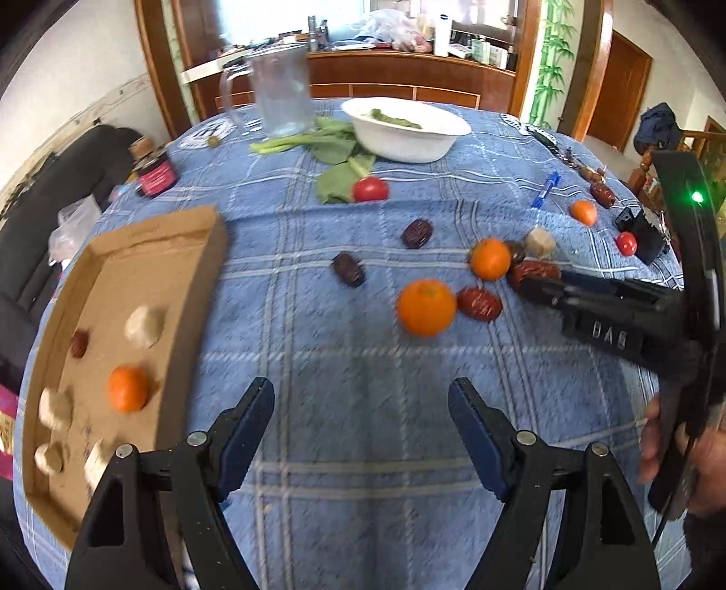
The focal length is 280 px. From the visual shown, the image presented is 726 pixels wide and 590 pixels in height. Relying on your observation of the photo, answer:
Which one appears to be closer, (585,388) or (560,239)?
(585,388)

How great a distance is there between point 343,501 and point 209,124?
2.051 ft

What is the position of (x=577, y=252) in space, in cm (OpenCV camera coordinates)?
(21.9, -5.4, 21.7)

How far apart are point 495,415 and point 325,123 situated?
0.39 metres

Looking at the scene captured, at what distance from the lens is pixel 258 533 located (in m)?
0.11

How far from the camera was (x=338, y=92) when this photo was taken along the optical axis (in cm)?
68.1

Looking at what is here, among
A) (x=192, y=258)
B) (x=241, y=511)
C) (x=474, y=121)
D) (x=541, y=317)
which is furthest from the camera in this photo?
(x=474, y=121)

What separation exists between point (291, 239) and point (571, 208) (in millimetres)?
315

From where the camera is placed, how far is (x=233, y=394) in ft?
0.51

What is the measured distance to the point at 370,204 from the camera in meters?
0.23

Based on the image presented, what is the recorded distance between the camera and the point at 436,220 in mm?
234

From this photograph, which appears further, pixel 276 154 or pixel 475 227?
pixel 276 154

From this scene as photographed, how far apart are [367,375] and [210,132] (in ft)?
1.65

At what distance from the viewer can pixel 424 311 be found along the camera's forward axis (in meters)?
0.16

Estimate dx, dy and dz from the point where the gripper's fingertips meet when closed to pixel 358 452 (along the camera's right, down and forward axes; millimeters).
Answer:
(-2, 46, 7)

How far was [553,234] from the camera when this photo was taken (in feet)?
0.75

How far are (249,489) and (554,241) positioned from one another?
30.0 cm

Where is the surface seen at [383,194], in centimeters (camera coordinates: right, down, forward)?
(1.9, -9.7, 23.0)

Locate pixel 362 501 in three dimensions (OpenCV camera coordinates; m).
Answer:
(0.000, 0.104, 0.122)

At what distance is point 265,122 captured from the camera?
0.995ft

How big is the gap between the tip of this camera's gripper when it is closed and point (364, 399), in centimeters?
3.0

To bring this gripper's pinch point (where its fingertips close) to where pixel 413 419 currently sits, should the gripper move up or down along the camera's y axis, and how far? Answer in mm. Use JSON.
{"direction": "down", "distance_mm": 30}

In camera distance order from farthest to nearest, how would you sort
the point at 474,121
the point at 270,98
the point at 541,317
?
the point at 474,121 > the point at 270,98 > the point at 541,317

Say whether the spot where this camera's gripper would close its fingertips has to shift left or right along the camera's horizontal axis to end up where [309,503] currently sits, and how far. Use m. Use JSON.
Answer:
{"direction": "left", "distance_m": 0.028}

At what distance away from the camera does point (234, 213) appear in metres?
0.22

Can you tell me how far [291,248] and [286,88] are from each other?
235mm
